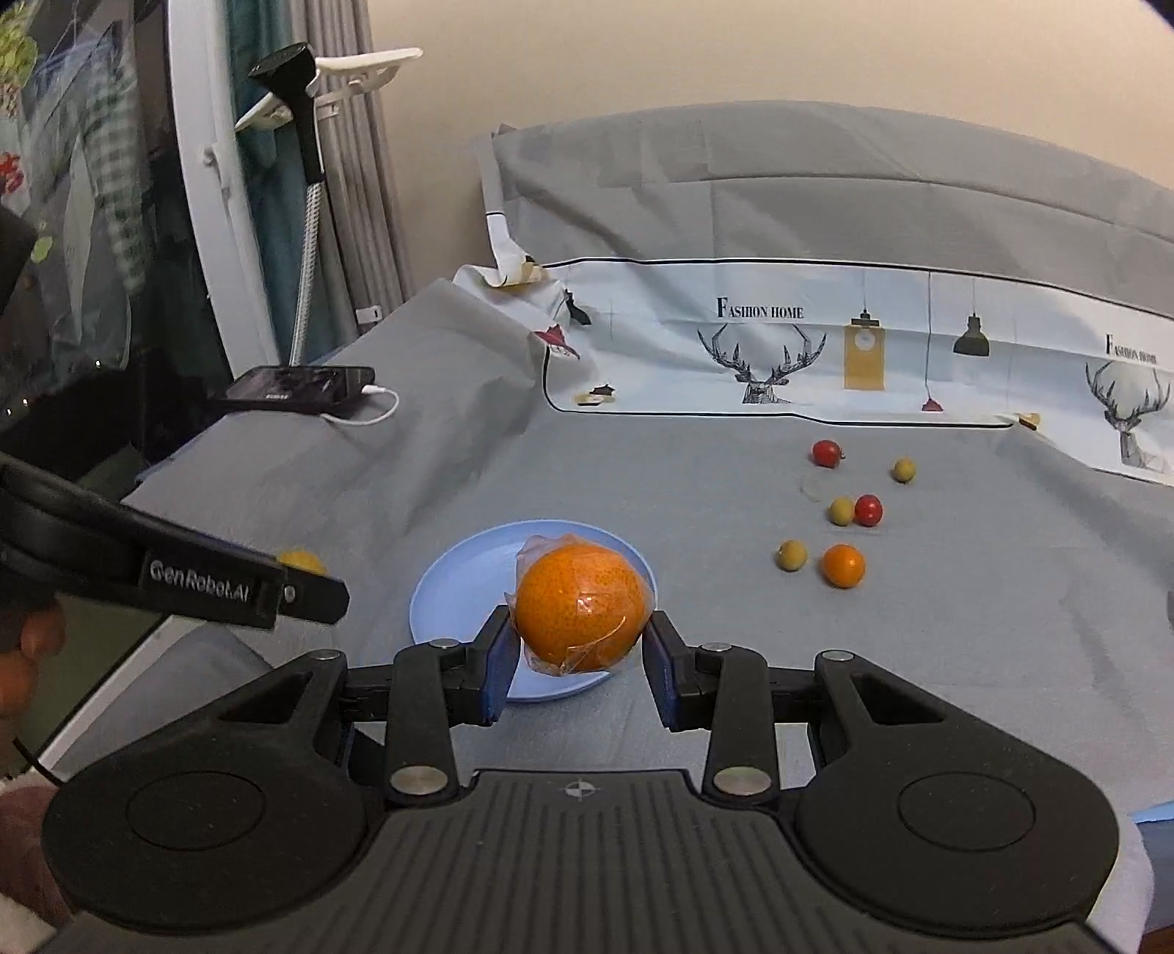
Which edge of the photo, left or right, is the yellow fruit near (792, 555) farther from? left
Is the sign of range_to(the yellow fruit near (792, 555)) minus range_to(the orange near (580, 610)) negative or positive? positive
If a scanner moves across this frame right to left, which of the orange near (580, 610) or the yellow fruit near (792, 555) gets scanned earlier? the yellow fruit
